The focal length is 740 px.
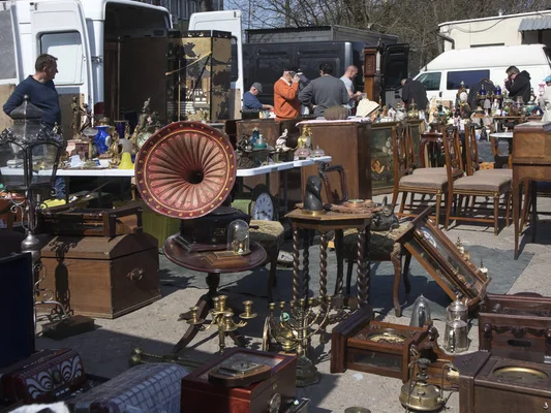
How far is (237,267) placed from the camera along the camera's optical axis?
4224mm

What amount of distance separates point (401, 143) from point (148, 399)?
6.44m

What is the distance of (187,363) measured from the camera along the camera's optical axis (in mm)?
3887

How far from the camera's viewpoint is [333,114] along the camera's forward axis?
26.7 feet

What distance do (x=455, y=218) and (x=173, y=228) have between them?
3.15 metres

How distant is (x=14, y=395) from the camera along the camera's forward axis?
2.94 meters

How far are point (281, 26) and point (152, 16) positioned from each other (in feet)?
48.3

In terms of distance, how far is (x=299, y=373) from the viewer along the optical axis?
4085mm

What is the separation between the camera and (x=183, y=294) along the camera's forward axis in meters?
5.80

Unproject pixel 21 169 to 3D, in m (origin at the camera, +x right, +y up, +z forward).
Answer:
(-1.79, 0.26, 5.25)

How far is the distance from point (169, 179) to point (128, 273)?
111 centimetres

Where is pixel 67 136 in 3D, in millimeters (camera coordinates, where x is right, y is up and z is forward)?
(-2642, 887, 9482)

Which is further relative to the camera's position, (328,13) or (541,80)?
(328,13)

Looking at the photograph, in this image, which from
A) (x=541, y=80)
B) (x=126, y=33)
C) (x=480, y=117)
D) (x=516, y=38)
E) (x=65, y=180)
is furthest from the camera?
(x=516, y=38)

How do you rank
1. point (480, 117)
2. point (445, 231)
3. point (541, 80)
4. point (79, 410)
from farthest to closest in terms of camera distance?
point (541, 80) → point (480, 117) → point (445, 231) → point (79, 410)

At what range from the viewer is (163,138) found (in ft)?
14.7

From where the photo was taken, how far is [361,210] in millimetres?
4681

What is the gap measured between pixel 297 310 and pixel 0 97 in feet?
20.3

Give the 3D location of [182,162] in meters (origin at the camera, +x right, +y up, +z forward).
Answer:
(-0.57, 0.27, 4.57)

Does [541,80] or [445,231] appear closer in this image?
[445,231]

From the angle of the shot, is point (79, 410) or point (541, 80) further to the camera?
point (541, 80)

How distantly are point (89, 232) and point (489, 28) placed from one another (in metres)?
18.4

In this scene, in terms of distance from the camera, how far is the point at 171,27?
10593 mm
